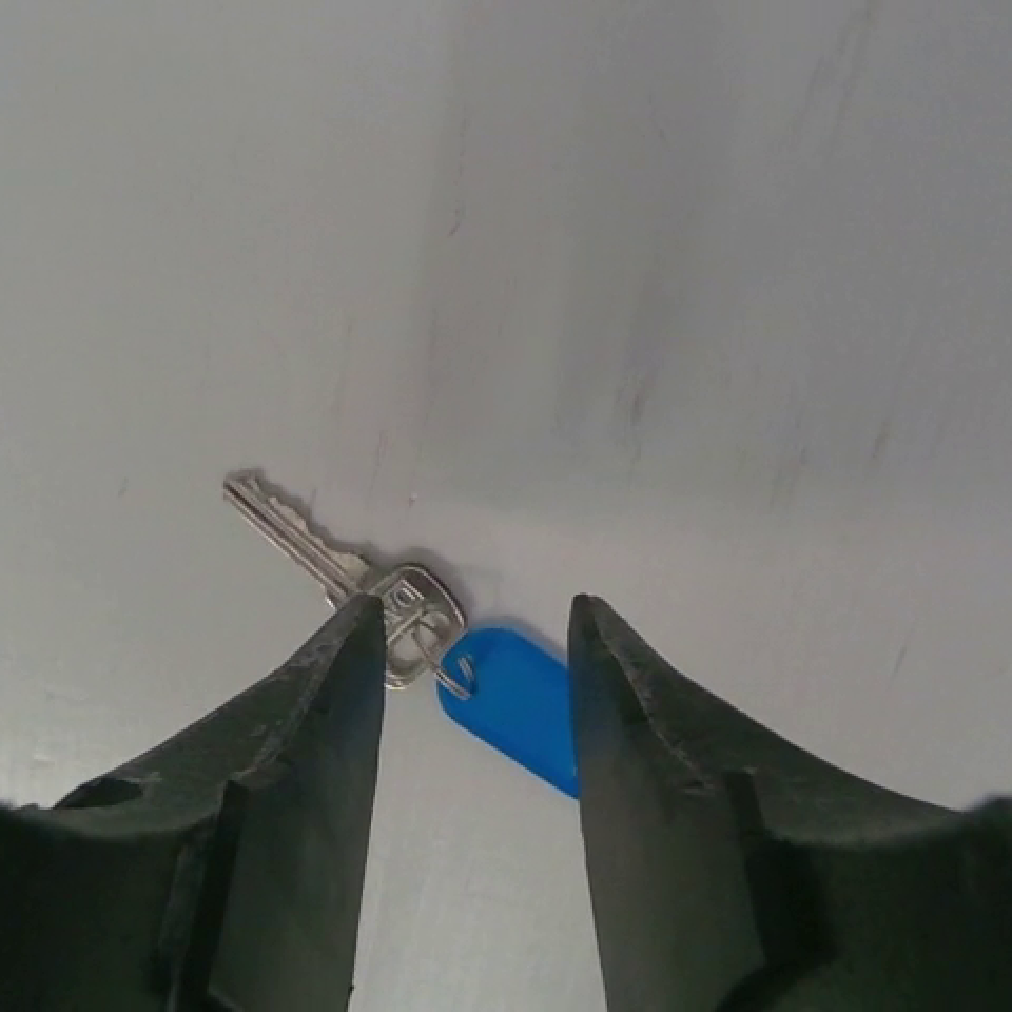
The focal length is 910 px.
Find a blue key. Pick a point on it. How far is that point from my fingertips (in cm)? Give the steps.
Where the fingertips would meet: at (472, 611), depth ≈ 14.9 cm
Blue key: at (504, 686), depth ≈ 18.3 cm
Forward = object depth − fingertip depth = 18.3 − 14.9 = 3.4 cm
Right of the fingertips ≈ 0.6 cm
Down from the fingertips ≈ 1.9 cm
Distance = √(forward² + right² + down²) = √(3.4² + 0.6² + 1.9²) = 3.9 cm
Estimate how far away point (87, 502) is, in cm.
17.0
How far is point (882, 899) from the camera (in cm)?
4.2
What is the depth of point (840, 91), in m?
0.164
